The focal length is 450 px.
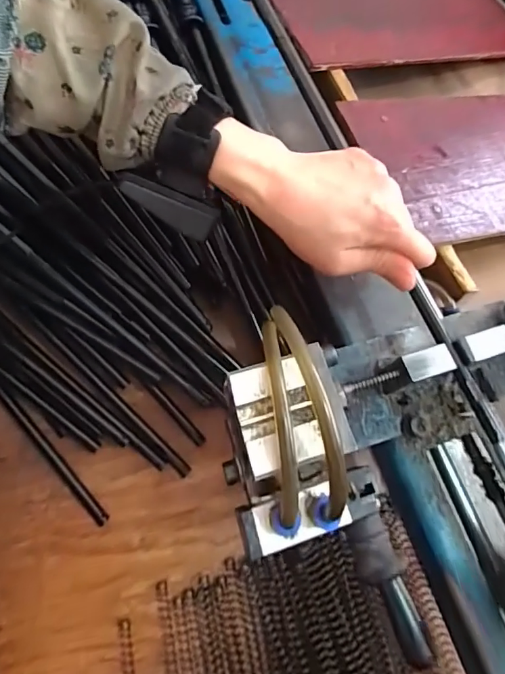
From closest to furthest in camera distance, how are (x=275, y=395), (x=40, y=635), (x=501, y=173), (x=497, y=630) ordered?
1. (x=275, y=395)
2. (x=497, y=630)
3. (x=40, y=635)
4. (x=501, y=173)

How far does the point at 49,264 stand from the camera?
1.220 ft

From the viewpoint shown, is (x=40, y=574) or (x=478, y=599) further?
(x=40, y=574)

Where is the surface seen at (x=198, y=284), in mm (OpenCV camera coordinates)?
(-49, -55, 397)

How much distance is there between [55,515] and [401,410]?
26.5 cm

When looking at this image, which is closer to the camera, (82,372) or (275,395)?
(275,395)

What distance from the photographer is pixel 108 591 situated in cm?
37.3

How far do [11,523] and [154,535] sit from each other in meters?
0.105

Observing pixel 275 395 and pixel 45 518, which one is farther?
pixel 45 518

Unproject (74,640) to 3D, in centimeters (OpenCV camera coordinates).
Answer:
(-12.2, 18.8, 36.6)

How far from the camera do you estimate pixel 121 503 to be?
0.387m

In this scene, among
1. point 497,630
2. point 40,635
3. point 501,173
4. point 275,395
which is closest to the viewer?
point 275,395

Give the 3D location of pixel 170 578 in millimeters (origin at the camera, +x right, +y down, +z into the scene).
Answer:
(-61, 156, 377)

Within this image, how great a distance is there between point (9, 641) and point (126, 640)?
0.077 meters

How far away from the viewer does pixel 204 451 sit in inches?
15.77

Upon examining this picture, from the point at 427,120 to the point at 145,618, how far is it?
18.71 inches

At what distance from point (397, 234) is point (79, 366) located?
271mm

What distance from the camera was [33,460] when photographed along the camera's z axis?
15.24 inches

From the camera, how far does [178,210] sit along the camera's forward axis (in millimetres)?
288

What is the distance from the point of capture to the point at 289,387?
25.6 centimetres

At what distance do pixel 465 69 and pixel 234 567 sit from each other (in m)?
0.591

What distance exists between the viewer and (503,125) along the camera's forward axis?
45.0 cm

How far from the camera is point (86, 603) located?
0.370 m
